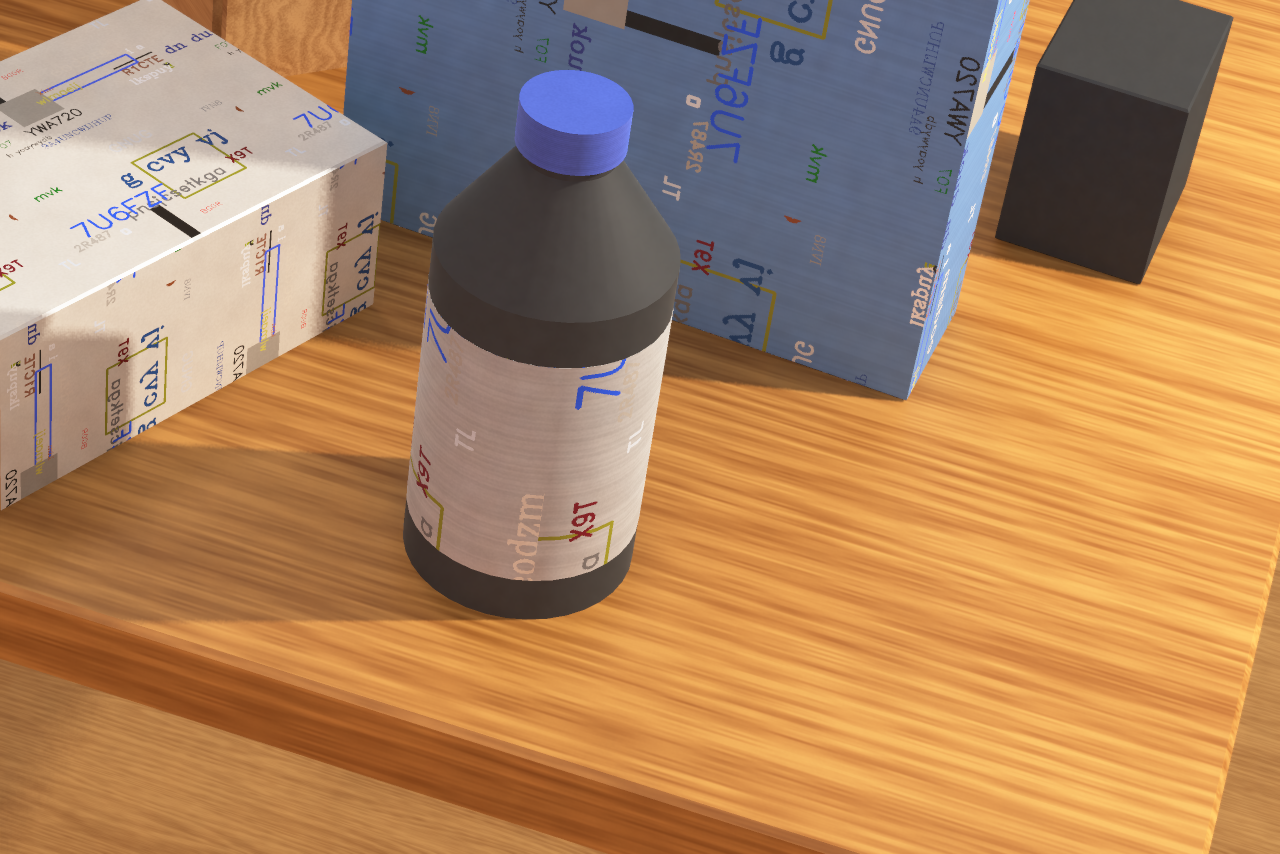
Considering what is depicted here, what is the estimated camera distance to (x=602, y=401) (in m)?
0.840

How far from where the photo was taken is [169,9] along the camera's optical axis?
0.989 m

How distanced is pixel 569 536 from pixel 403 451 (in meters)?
0.088

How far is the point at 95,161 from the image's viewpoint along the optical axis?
921 millimetres

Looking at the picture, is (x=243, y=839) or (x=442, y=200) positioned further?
(x=243, y=839)

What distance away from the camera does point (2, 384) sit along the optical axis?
86.4 cm

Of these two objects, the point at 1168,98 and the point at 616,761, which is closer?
the point at 616,761

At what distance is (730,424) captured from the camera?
3.166 ft

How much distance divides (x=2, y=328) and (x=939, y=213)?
281 millimetres

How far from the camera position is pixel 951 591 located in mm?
918

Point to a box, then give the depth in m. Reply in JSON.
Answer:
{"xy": [1112, 131], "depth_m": 1.019}

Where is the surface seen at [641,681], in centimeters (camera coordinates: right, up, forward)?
(0.0, -7.1, 87.2)

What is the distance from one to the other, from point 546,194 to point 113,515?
0.573 feet

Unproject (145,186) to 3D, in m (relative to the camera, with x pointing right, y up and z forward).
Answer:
(-0.145, 0.071, 0.915)

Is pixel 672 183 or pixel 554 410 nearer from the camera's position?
pixel 554 410

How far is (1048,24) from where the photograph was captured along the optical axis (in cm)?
117.3

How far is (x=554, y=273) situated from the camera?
2.679ft

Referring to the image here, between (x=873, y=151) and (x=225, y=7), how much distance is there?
0.249 m
